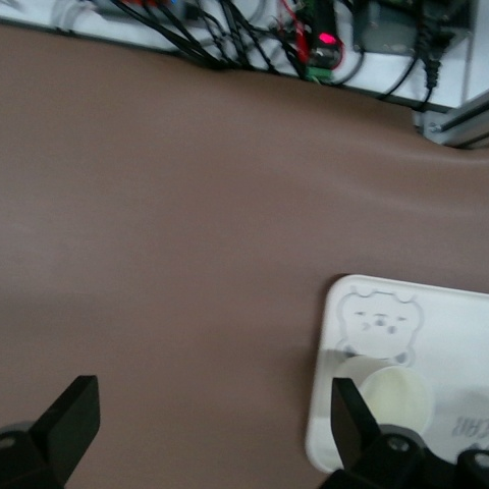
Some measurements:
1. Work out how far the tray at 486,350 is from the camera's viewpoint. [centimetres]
46.9
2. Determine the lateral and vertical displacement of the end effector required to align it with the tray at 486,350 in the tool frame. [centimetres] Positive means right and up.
(30.6, -8.7)
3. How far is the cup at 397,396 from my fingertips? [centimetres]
33.4
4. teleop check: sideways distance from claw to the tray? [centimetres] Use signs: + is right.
30.6
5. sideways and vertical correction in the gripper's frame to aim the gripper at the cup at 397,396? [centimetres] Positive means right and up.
(18.2, -12.1)
